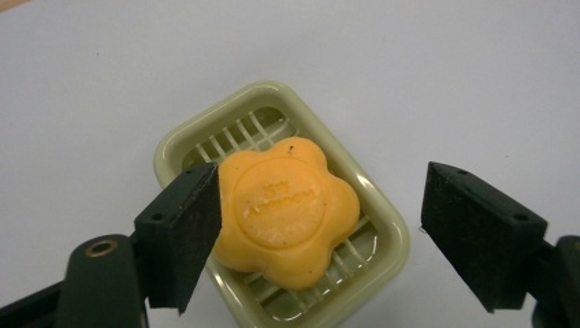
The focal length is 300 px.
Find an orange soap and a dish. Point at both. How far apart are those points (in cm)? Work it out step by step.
Orange soap: pixel (287, 209), depth ≈ 11.8 cm
Dish: pixel (387, 226), depth ≈ 13.3 cm
Offset across the image ≈ 4.6 cm
Depth offset = 13.3 - 11.8 = 1.5 cm
Distance = √(offset across the image² + depth offset²) = √(4.6² + 1.5²) = 4.8 cm
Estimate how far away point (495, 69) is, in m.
0.197
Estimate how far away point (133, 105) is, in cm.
20.0
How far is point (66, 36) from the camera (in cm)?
22.8
